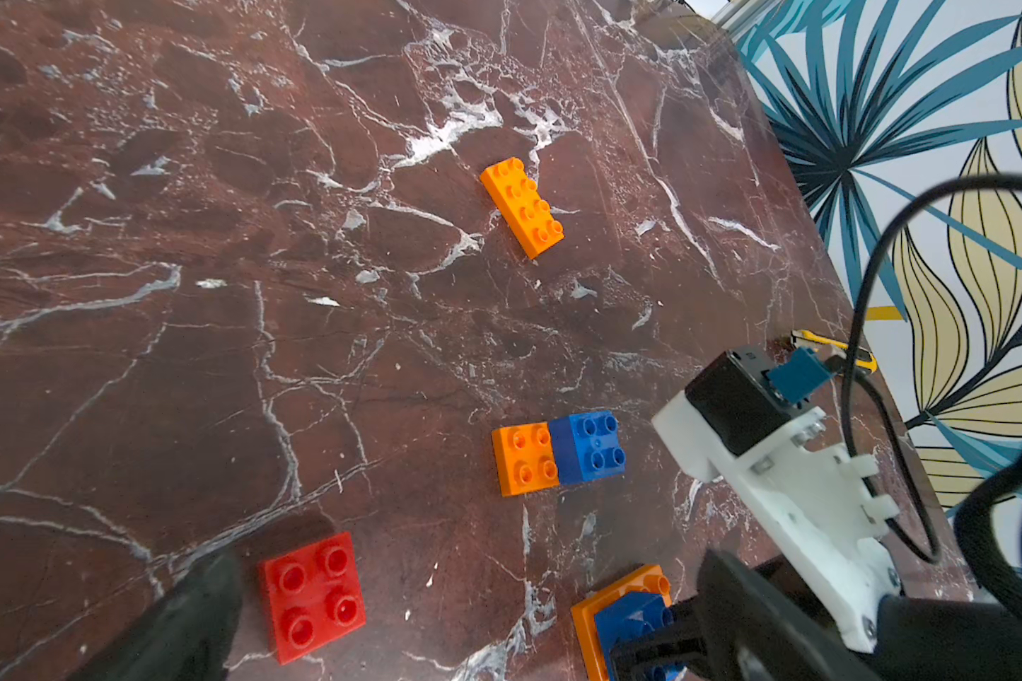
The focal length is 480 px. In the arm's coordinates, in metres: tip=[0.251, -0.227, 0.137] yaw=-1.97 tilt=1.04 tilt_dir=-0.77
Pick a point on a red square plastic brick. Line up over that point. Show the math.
Red square plastic brick: pixel (310, 580)
Spot straight below the gripper: (314, 567)
Gap right in the picture ≈ -0.001 m
Gap up in the picture ≈ -0.004 m
Picture right, in the arm's axes = (cos(yaw), sin(yaw)) = (cos(-1.97), sin(-1.97)) = (-0.389, -0.921)
Picture up, in the arm's axes = (-sin(yaw), cos(yaw)) = (0.921, -0.389)
Move = gap right × picture right + gap up × picture up = -0.001 × (-0.389, -0.921) + (-0.004) × (0.921, -0.389) = (-0.003, 0.002) m
New position = tip + move = (0.251, -0.227) + (-0.003, 0.002) = (0.248, -0.225) m
Distance to move = √((-0.003)² + 0.002²) = 0.004 m
Lined up before the move (within 0.02 m)? 0.004 < 0.02, so yes
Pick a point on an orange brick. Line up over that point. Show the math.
Orange brick: pixel (513, 189)
Spot straight below the gripper: (314, 567)
Gap right in the picture ≈ 0.102 m
Gap up in the picture ≈ 0.209 m
Picture right, in the arm's axes = (cos(yaw), sin(yaw)) = (cos(-1.97), sin(-1.97)) = (-0.389, -0.921)
Picture up, in the arm's axes = (-sin(yaw), cos(yaw)) = (0.921, -0.389)
Move = gap right × picture right + gap up × picture up = 0.102 × (-0.389, -0.921) + 0.209 × (0.921, -0.389) = (0.153, -0.175) m
New position = tip + move = (0.251, -0.227) + (0.153, -0.175) = (0.404, -0.402) m
Distance to move = √(0.153² + (-0.175)²) = 0.232 m
Lined up before the move (within 0.02 m)? 0.232 ≥ 0.02, so no
